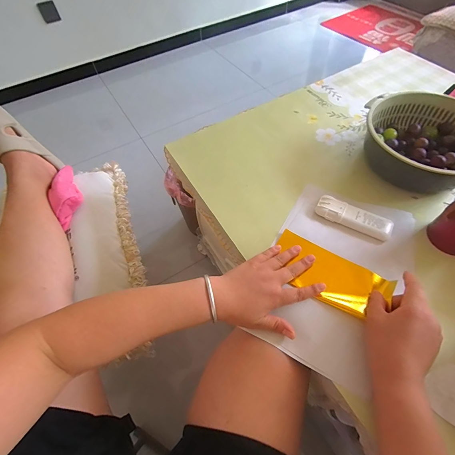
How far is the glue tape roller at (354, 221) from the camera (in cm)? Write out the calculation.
Edge pixels: (316, 203), (391, 233)
Real span ≈ 14.0 cm
Span in pixels = √((391 − 316)² + (233 − 203)²) = 81 px
Focal length ≈ 260 px
Depth = focal length × real span ÷ span in pixels = 260 × 14.0 ÷ 81 = 44.9 cm
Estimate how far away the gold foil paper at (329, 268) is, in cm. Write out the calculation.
Edge pixels: (276, 242), (392, 297)
Real span ≈ 20.2 cm
Span in pixels = √((392 − 276)² + (297 − 242)²) = 128 px
Depth = focal length × real span ÷ span in pixels = 260 × 20.2 ÷ 128 = 41.0 cm
